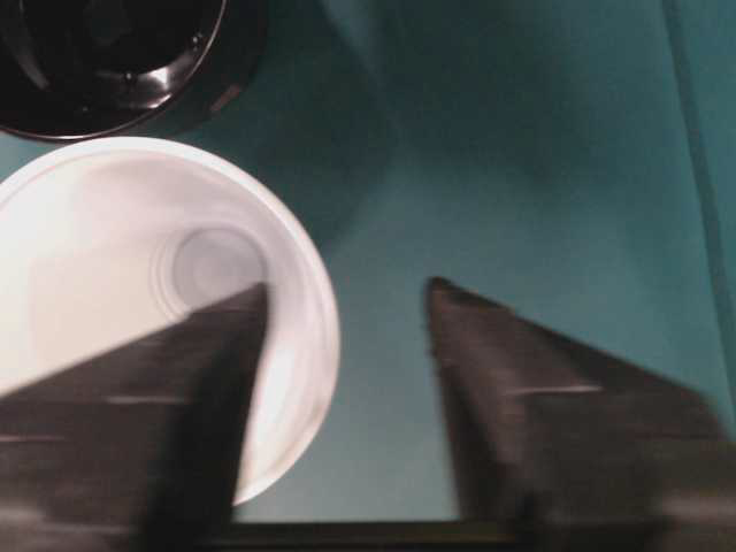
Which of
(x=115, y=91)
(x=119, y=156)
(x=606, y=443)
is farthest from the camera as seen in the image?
(x=115, y=91)

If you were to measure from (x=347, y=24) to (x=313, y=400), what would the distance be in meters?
0.113

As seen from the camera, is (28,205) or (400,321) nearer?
(28,205)

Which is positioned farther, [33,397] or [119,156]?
[119,156]

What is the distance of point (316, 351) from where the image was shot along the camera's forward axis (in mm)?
162

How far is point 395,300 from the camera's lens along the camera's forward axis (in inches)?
8.90

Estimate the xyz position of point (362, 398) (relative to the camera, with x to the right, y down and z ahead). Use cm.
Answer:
(0.0, 3.5, 23.2)

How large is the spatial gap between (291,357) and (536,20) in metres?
0.117

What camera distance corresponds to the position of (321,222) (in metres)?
0.222

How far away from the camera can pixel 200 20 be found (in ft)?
0.686

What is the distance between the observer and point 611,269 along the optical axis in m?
0.222

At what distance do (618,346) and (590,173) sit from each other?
0.053 m

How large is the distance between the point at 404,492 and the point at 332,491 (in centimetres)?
2.3

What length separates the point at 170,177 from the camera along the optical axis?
17.6cm

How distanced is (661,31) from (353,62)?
87 millimetres

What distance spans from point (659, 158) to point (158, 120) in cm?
14.1

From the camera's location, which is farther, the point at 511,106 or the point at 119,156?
the point at 511,106

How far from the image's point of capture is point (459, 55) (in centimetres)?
21.2

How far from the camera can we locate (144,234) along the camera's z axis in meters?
0.205

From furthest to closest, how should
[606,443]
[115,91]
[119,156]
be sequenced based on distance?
[115,91] > [119,156] > [606,443]

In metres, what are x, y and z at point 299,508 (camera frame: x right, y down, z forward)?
(-0.021, 0.071, 0.240)

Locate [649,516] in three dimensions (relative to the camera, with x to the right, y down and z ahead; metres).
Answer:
(0.027, 0.022, 0.070)

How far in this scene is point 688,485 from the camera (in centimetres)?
7.3
